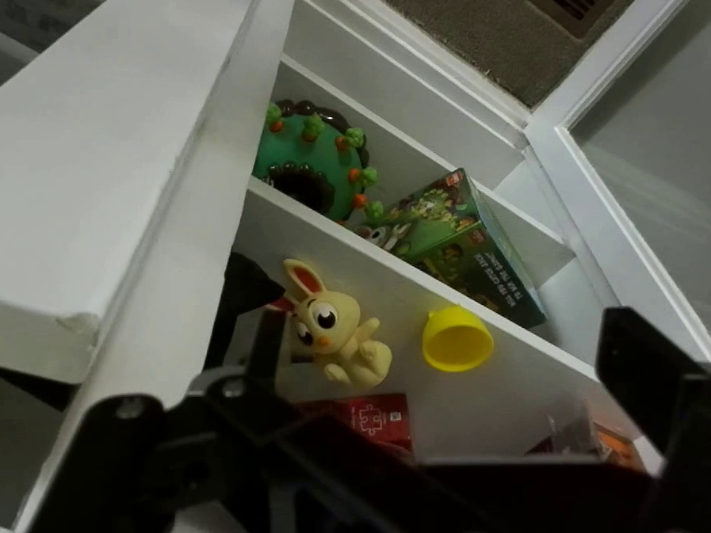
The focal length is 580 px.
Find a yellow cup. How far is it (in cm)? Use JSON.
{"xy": [459, 339], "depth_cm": 50.2}
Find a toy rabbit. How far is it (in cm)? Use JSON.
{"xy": [338, 332], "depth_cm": 47.2}
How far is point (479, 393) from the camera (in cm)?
57.4
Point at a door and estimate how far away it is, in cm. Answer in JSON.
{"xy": [24, 168], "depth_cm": 17.0}
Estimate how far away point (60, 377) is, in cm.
14.8
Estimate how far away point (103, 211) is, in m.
0.170
